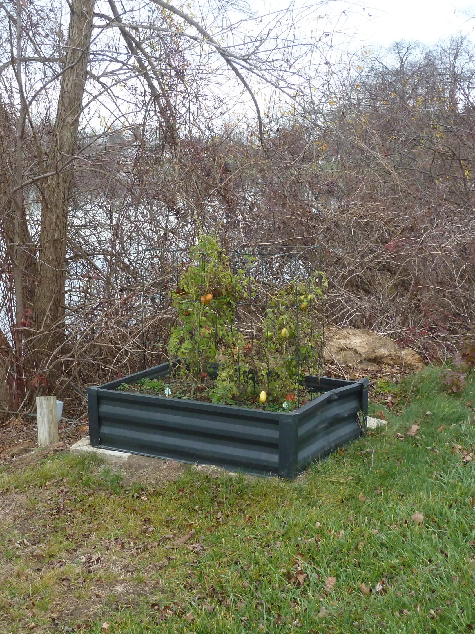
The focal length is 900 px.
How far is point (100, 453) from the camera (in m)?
4.838
